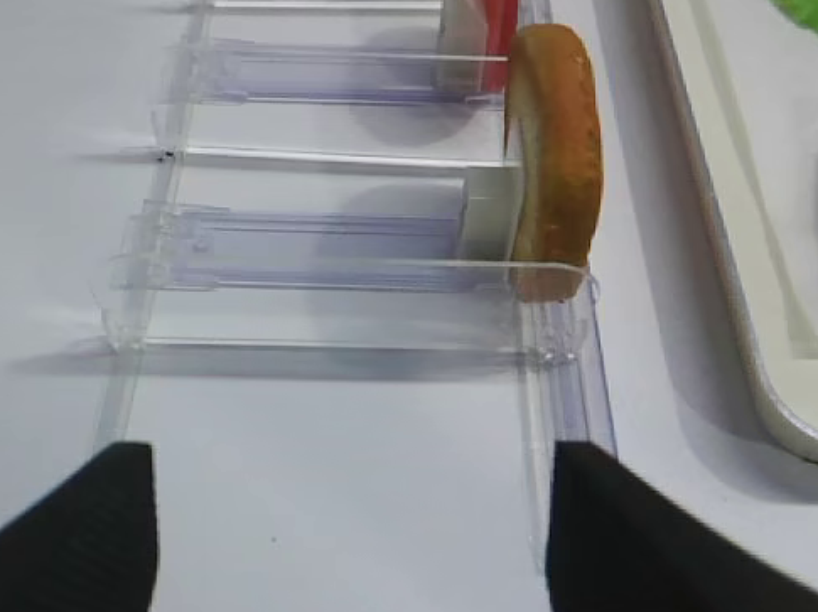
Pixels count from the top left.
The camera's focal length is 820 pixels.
If I wanted my jaws lined up with the tray at 766,137, how far would I slide sideways in inches? Write numbers in words.
right: eight inches
how much further does the gripper need to advance to be level with the tray at 766,137
In inches, please. Write numbers in words.
eleven inches
